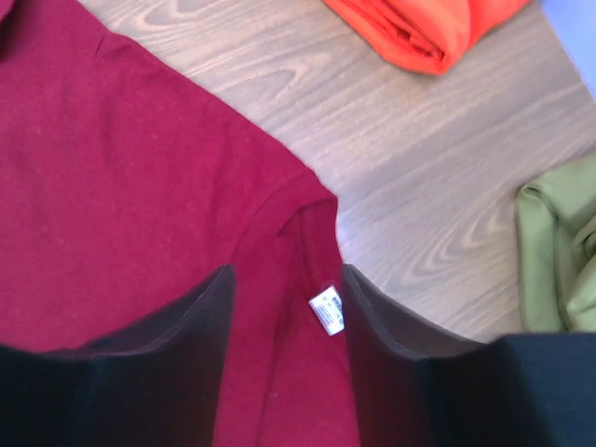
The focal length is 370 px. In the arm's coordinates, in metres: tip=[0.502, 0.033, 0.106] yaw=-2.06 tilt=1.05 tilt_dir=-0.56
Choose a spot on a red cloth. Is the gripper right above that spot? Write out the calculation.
Red cloth: pixel (140, 185)
Spot straight below the gripper: (277, 279)
Error right in the image ≈ -0.086 m
Error up in the image ≈ 0.059 m
Image right, in the arm's axes = (cos(yaw), sin(yaw)) = (cos(-2.06), sin(-2.06)) = (-0.470, -0.883)
Image up, in the arm's axes = (-sin(yaw), cos(yaw)) = (0.883, -0.470)
Move = error right × image right + error up × image up = -0.086 × (-0.470, -0.883) + 0.059 × (0.883, -0.470) = (0.093, 0.048) m
Target = tip + move = (0.502, 0.033) + (0.093, 0.048) = (0.595, 0.081) m
Length of the move = √(0.093² + 0.048²) = 0.105 m
Lined up (within 0.02 m)? 0.105 ≥ 0.02, so no
